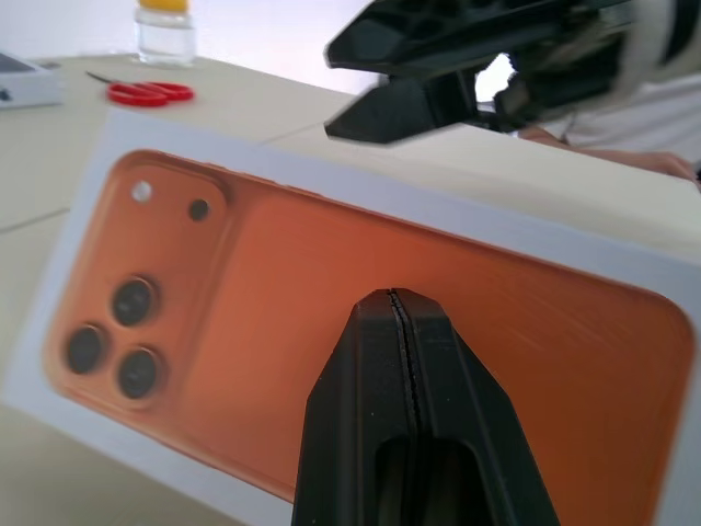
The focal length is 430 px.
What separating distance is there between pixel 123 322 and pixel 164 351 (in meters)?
0.015

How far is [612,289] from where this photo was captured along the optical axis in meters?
0.095

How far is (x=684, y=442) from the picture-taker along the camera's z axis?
0.282 ft

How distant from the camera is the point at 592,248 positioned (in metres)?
0.098

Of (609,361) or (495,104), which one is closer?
(609,361)

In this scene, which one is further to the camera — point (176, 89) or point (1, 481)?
point (176, 89)

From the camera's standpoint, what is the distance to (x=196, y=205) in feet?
0.391

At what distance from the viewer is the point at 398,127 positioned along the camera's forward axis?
6.80 inches

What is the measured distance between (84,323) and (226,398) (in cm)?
4.8

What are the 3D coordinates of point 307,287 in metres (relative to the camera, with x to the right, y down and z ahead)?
(-0.011, 0.006, 0.110)

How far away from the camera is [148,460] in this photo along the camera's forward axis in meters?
0.106

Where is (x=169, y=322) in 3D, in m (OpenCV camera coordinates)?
(-0.048, 0.015, 0.113)

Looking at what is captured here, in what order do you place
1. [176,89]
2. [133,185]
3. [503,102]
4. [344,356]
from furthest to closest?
[176,89]
[503,102]
[133,185]
[344,356]

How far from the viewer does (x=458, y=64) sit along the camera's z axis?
139 millimetres

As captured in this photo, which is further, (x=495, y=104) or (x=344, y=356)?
(x=495, y=104)

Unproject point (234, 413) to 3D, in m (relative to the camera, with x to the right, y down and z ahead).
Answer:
(-0.028, 0.036, 0.103)

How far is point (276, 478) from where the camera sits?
0.097 m

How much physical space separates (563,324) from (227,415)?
0.265ft

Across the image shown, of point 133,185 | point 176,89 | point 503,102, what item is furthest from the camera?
point 176,89

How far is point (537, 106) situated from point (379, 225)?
3.60 inches

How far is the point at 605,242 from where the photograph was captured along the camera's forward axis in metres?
0.100

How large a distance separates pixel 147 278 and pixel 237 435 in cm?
4.9

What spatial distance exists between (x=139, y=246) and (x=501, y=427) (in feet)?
0.338
